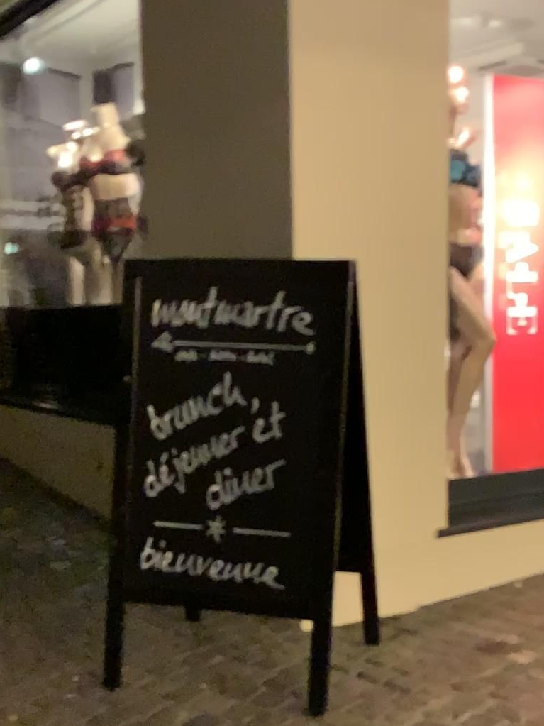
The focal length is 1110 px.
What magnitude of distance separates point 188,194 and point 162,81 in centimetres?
40

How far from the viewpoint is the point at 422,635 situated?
11.9 ft

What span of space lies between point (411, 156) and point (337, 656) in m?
1.69

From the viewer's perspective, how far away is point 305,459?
9.94ft

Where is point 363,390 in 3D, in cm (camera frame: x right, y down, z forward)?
(31, 9, 373)

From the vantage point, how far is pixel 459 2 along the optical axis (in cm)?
506

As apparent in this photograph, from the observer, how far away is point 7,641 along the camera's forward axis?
11.8 ft

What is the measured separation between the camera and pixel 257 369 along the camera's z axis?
3108 mm

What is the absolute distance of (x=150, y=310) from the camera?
3257mm

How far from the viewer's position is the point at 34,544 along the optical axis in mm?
4661

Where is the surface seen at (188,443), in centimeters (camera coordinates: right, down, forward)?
(-24, 23, 319)

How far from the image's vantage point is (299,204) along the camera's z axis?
357cm

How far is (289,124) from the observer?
356 centimetres

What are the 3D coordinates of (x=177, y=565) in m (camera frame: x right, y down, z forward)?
(-0.27, 0.58, 3.16)
